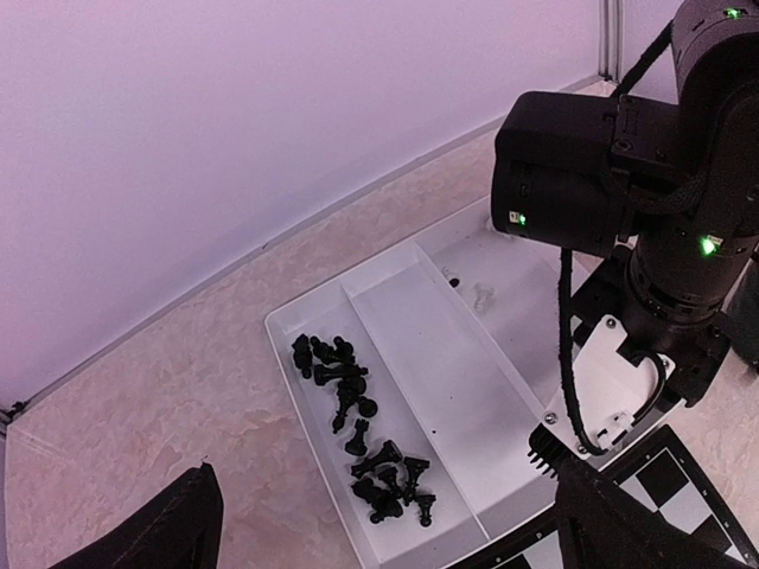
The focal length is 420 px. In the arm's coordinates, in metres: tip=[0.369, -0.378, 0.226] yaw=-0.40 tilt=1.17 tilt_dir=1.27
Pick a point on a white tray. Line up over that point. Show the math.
White tray: pixel (463, 362)
Going straight down, the gripper lands at: (455, 546)
Offset right in the picture ~ 0.020 m
Offset up in the picture ~ 0.148 m
Picture right, in the arm's axes = (cos(yaw), sin(yaw)) = (cos(-0.40), sin(-0.40)) = (0.921, -0.389)
Picture up, in the arm's axes = (-sin(yaw), cos(yaw)) = (0.389, 0.921)
Move = offset right * picture right + offset up * picture up = 0.020 * (0.921, -0.389) + 0.148 * (0.389, 0.921) = (0.076, 0.129) m
Target = tip + move = (0.369, -0.378) + (0.076, 0.129) = (0.445, -0.249) m
Length of the move = sqrt(0.076**2 + 0.129**2) = 0.150 m
Lined up to begin with (within 0.02 m)? 0.150 >= 0.02, so no
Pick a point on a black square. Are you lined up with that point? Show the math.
Black square: pixel (662, 479)
Going straight down, the gripper lands at: (455, 546)
Offset right in the picture ~ 0.152 m
Offset up in the picture ~ 0.018 m
Picture right, in the arm's axes = (cos(yaw), sin(yaw)) = (cos(-0.40), sin(-0.40)) = (0.921, -0.389)
Picture up, in the arm's axes = (-sin(yaw), cos(yaw)) = (0.389, 0.921)
Move = offset right * picture right + offset up * picture up = 0.152 * (0.921, -0.389) + 0.018 * (0.389, 0.921) = (0.147, -0.043) m
Target = tip + move = (0.369, -0.378) + (0.147, -0.043) = (0.516, -0.421) m
Length of the move = sqrt(0.147**2 + (-0.043)**2) = 0.153 m
Lined up (within 0.02 m)? 0.153 >= 0.02, so no
